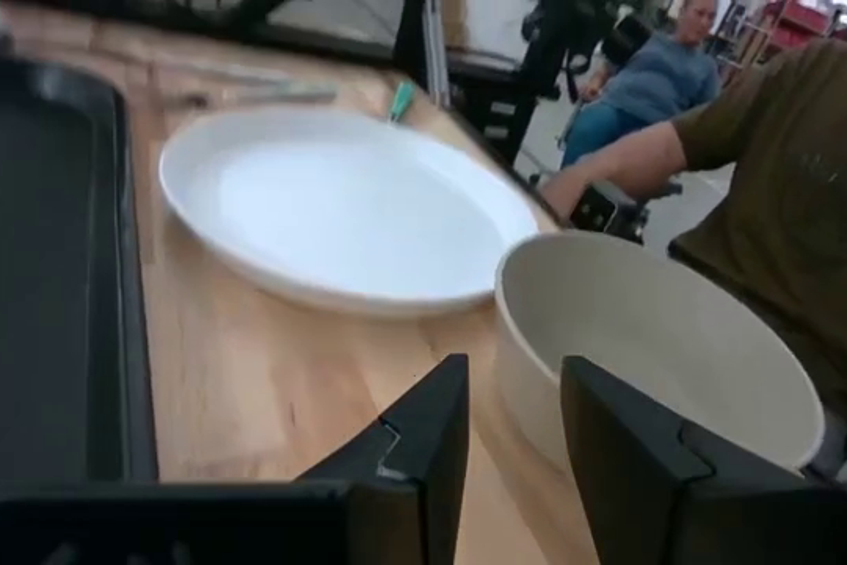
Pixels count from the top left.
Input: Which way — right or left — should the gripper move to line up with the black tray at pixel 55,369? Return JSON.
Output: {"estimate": "left"}
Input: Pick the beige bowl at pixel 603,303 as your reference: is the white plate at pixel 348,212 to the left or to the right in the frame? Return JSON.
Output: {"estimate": "left"}
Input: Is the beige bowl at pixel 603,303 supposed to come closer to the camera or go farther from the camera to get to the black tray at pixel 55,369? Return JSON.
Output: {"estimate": "closer"}
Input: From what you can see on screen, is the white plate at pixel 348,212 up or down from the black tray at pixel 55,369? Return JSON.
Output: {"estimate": "up"}
